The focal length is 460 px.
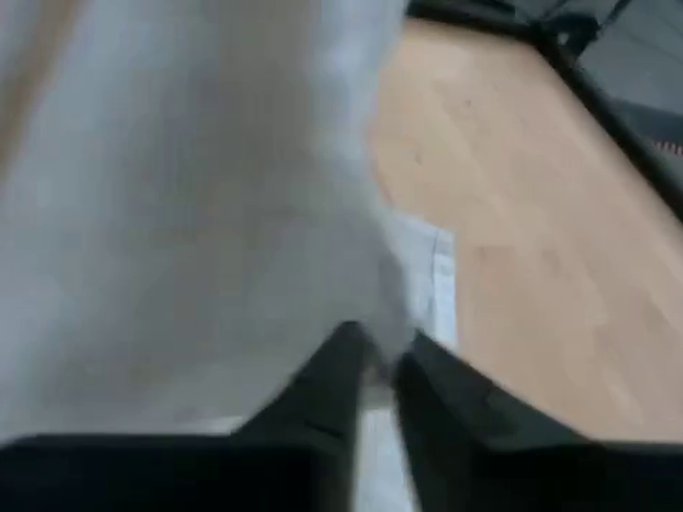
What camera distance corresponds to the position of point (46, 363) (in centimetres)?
16.6

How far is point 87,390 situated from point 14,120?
0.153 m

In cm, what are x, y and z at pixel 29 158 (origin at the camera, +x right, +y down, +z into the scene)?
(-14.9, -4.6, 21.5)

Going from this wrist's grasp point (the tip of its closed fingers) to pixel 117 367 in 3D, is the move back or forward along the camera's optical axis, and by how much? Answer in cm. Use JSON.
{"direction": "forward", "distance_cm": 5.8}

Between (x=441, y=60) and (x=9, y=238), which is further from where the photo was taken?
(x=441, y=60)

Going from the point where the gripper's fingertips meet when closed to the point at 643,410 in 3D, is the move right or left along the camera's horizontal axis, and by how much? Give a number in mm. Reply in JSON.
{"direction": "right", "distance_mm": 169}

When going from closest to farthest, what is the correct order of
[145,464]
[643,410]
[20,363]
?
[145,464]
[20,363]
[643,410]

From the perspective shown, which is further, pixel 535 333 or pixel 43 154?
pixel 535 333

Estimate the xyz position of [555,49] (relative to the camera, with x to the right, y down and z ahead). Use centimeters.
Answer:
(25.6, -24.8, 55.4)

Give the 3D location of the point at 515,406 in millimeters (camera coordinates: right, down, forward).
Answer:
(25, 22, 67)

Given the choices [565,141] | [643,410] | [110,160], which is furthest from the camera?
[565,141]

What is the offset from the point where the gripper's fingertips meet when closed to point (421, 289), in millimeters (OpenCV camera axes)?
(37, 0, 158)

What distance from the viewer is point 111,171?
0.697ft

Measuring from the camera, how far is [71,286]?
18.3 centimetres

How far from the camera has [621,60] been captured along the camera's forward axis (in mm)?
3370

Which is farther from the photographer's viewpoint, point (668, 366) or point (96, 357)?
point (668, 366)

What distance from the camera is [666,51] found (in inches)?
145.97

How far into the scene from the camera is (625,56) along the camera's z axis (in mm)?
3456

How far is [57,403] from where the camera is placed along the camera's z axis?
0.161 metres

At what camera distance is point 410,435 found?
85 mm

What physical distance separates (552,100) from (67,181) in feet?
1.542

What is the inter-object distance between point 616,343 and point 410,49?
0.320m

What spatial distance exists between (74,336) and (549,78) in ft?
1.777

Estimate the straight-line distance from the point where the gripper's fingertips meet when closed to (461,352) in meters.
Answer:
0.156

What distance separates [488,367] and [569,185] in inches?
8.81

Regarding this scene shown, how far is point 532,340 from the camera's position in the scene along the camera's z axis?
0.275 m

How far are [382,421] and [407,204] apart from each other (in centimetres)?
15.2
